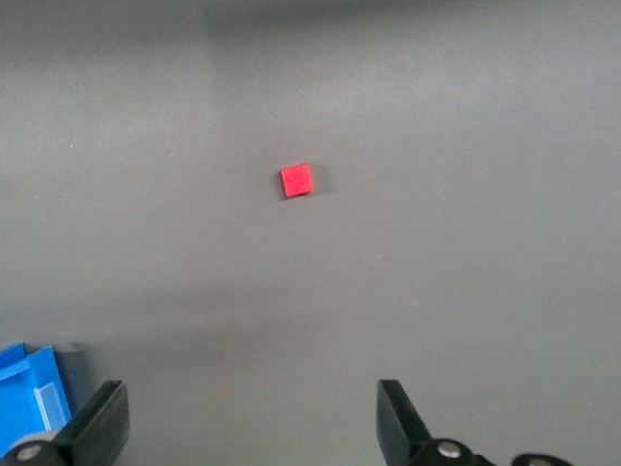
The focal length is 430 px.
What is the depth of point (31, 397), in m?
0.60
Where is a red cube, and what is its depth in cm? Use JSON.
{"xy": [297, 177], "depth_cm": 54.7}
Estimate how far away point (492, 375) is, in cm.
62.3
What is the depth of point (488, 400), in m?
0.63
